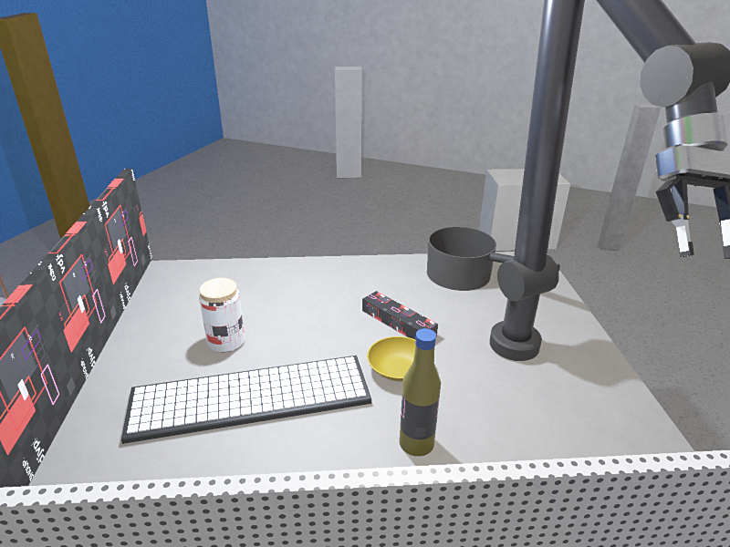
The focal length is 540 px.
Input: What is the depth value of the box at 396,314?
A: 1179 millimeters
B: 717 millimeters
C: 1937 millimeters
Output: A
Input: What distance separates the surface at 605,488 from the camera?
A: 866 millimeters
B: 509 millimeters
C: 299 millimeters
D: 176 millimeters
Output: B
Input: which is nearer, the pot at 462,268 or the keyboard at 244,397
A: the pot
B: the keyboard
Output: B
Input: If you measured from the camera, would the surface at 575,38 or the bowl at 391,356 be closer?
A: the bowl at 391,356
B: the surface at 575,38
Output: B
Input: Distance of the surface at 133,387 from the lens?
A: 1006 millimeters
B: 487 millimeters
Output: A
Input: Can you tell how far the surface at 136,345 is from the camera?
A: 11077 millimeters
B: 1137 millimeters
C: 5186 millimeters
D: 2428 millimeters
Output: B
